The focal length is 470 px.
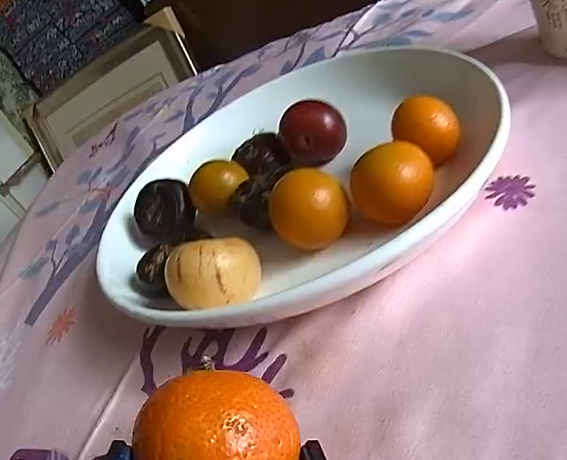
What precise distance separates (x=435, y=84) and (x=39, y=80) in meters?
1.580

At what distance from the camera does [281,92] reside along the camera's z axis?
36.8 cm

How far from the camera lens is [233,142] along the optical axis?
368mm

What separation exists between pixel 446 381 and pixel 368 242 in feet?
0.259

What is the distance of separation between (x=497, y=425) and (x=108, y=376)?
200mm

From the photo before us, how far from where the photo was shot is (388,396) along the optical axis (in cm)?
15.9

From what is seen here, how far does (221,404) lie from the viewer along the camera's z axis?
0.100 metres

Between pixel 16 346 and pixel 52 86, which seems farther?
pixel 52 86

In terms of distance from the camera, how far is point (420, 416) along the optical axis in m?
0.147

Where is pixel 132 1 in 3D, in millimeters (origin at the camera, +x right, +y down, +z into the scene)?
(-411, -706, 1240)

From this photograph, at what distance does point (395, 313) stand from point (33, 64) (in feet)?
5.446

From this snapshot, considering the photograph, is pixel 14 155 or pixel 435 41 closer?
pixel 435 41

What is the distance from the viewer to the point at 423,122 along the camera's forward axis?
0.723 ft

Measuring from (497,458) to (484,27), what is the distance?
0.370 m

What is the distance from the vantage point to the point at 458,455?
0.426 ft

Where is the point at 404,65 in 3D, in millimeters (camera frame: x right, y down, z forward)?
(85, -117, 308)

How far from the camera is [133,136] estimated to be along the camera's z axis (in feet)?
1.862

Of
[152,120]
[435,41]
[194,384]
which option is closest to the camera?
[194,384]

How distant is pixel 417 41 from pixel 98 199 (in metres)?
0.355

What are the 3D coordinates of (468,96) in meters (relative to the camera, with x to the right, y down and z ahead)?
(0.106, -0.080, 0.248)

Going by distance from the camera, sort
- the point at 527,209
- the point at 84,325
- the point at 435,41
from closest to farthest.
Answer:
1. the point at 527,209
2. the point at 84,325
3. the point at 435,41

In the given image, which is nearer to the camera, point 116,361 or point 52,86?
point 116,361

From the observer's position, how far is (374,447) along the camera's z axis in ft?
0.477
